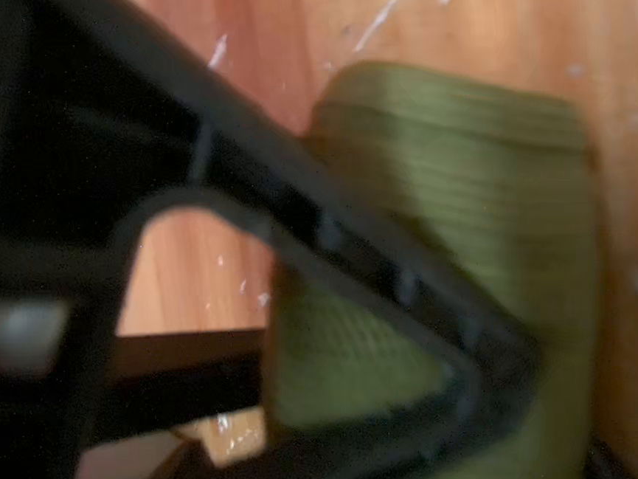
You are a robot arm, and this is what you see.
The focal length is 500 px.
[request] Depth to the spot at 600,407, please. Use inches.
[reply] 3.5 in
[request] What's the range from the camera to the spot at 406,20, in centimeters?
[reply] 11.6 cm
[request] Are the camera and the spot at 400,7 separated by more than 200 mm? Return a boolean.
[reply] false
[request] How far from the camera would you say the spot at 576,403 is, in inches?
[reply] 3.2 in
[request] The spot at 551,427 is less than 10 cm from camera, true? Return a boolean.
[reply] true
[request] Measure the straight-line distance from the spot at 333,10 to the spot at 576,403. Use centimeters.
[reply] 11.4 cm
